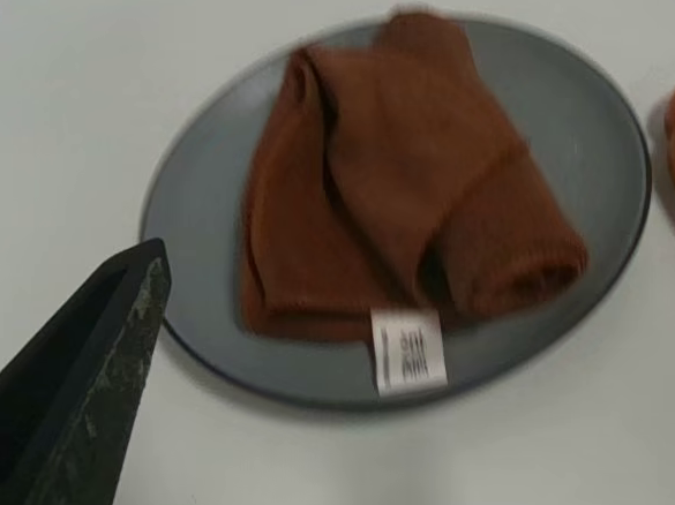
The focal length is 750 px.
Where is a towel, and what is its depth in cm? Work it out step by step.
Pixel: (404, 217)
Edge pixels: (243, 225), (524, 143)
Span in pixels = √((524 - 243)² + (225 - 143)²) = 293 px
True span ≈ 11.8 cm
Depth = focal length · true span / span in pixels = 750 · 11.8 / 293 = 30.2 cm
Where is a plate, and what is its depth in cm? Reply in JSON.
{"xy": [562, 102], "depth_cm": 34.5}
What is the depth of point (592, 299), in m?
0.275
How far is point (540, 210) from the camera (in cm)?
26.4
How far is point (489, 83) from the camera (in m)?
0.367
